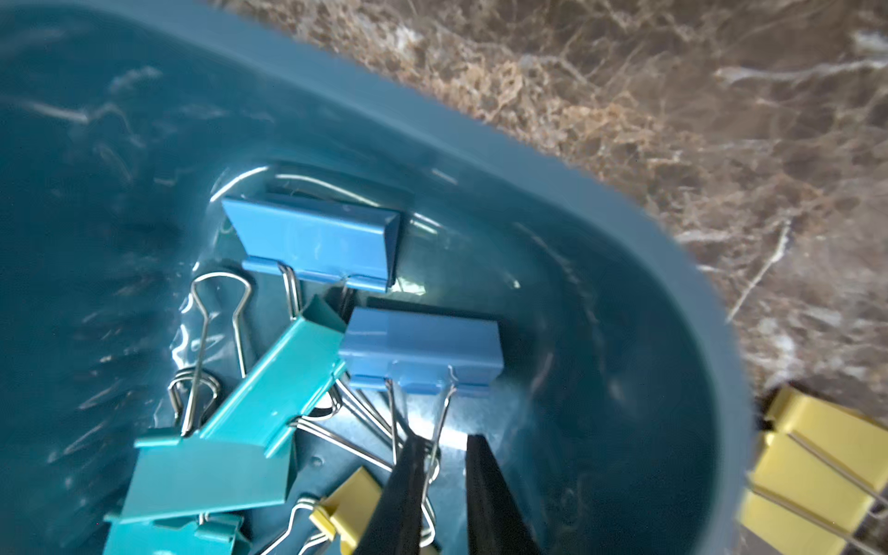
Does the hand's line of travel pass the teal binder clip at (189, 534) at a distance of 5 cm or less? Answer yes or no. Answer: no
